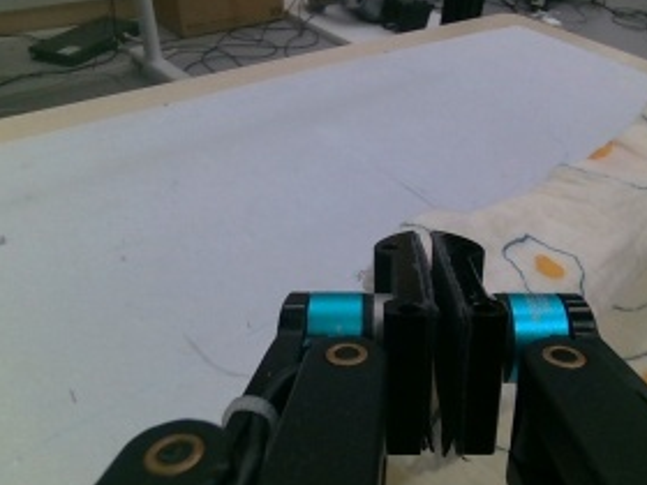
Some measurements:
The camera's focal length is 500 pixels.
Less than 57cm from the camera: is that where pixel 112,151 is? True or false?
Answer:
true
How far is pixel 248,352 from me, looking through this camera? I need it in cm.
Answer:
Depth: 20cm.
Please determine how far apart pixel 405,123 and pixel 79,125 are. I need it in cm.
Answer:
Around 21cm.
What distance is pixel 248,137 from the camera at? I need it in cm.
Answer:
That's 33cm.
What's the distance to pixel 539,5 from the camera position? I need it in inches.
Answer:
The depth is 113in.
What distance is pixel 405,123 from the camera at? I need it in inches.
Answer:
It's about 14in away.
